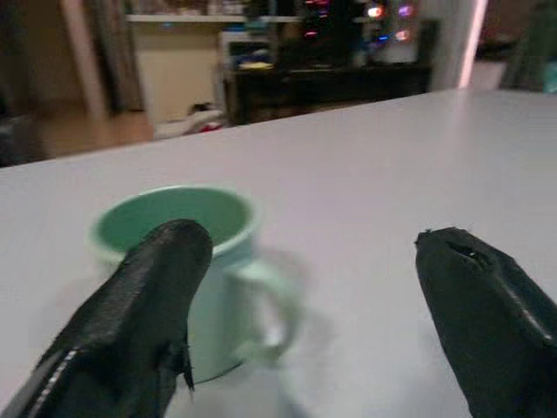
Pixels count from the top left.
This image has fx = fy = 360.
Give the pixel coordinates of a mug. x=221, y=305
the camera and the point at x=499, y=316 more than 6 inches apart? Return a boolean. False
